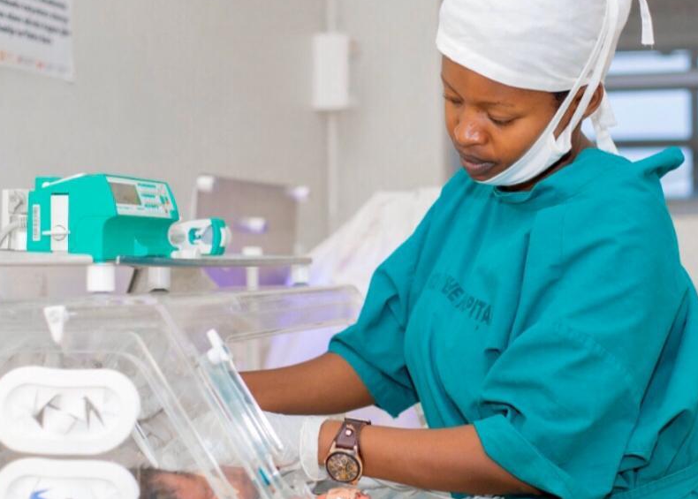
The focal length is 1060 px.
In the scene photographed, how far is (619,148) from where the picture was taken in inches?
168

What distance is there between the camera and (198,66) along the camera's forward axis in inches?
119

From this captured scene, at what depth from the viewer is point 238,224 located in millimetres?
2414

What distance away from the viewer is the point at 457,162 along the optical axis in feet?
14.9

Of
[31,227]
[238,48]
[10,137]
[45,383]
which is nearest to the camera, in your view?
[45,383]

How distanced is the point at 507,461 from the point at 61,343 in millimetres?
494

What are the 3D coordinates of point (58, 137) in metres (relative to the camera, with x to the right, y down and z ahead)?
(-0.62, -0.24, 2.28)

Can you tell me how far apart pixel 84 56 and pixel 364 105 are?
2131 millimetres

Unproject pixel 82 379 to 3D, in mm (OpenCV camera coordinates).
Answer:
(-264, 128, 1052)

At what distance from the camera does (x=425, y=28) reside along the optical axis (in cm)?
437

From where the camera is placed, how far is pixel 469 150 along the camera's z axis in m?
1.32

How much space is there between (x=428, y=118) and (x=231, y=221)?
214cm

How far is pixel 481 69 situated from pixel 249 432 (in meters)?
0.51

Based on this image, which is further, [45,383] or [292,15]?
[292,15]

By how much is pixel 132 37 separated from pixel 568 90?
1593 millimetres

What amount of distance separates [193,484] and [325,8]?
3539mm

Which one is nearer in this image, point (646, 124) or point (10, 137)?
point (10, 137)

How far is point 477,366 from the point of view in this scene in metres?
1.28

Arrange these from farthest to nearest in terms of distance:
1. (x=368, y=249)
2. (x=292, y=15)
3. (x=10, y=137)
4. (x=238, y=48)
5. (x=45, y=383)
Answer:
(x=292, y=15) > (x=238, y=48) > (x=368, y=249) > (x=10, y=137) > (x=45, y=383)

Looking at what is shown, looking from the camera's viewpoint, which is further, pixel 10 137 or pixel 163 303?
pixel 10 137

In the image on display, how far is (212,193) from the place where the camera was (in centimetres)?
225

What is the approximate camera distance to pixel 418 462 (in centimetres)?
120

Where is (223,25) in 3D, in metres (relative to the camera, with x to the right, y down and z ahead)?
(-0.38, -0.69, 3.23)
